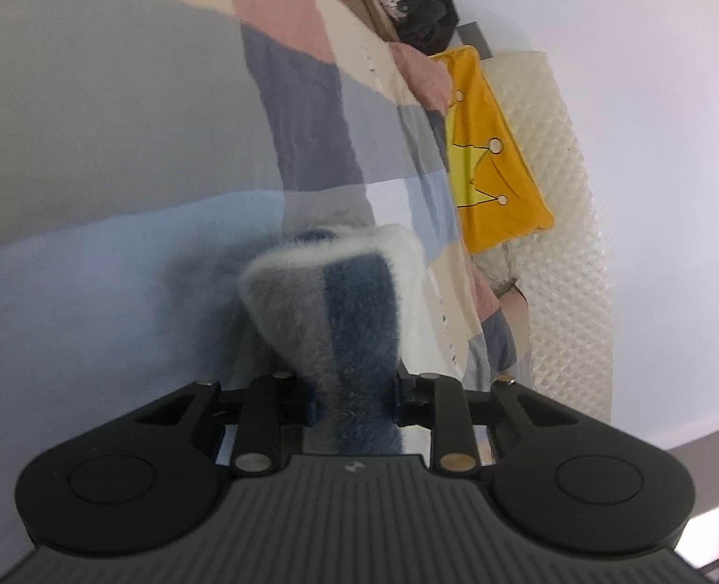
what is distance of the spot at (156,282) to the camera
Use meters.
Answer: 0.139 m
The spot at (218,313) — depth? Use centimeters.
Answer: 17.1 cm
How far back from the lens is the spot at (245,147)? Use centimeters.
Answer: 20.9 cm
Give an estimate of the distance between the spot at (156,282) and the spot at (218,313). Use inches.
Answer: 1.6 in
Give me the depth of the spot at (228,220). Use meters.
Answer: 0.187 m
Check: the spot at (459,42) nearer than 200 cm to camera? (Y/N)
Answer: Y
